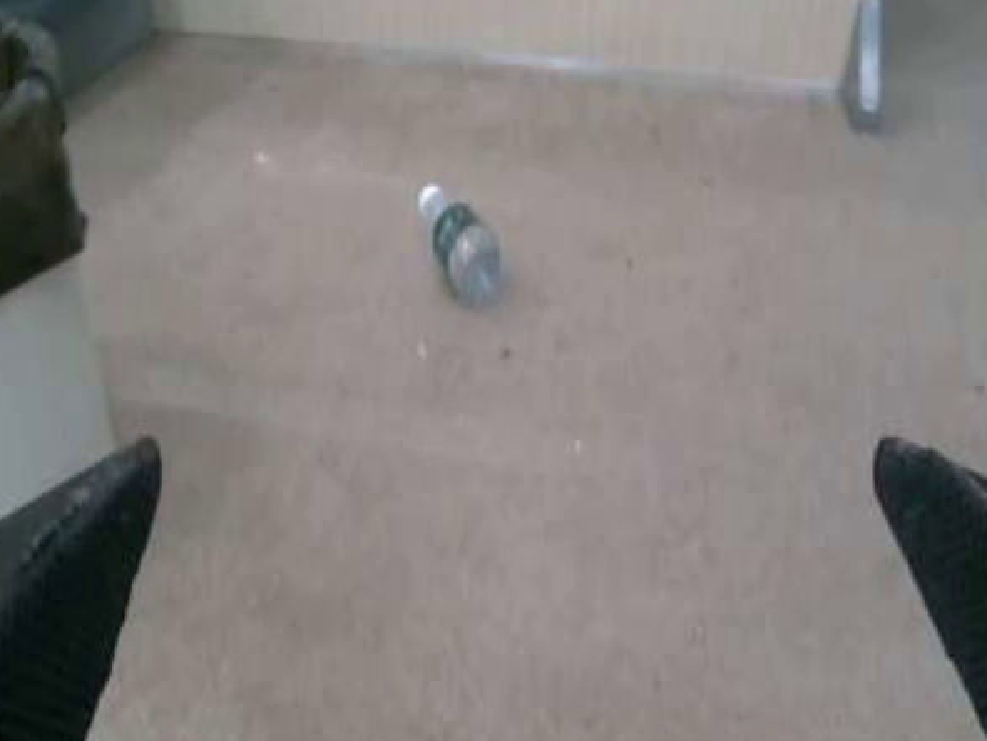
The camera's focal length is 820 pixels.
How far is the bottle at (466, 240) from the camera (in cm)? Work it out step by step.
True size ≈ 6.4 cm
Edge pixels: (435, 256), (489, 230)
Apparent size = √((489 - 435)² + (256 - 230)²) = 60 px
Depth = focal length · true size / apparent size = 820 · 6.4 / 60 = 87.5 cm
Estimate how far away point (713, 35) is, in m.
1.373
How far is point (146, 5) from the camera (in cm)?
155.0
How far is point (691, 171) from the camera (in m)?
1.122
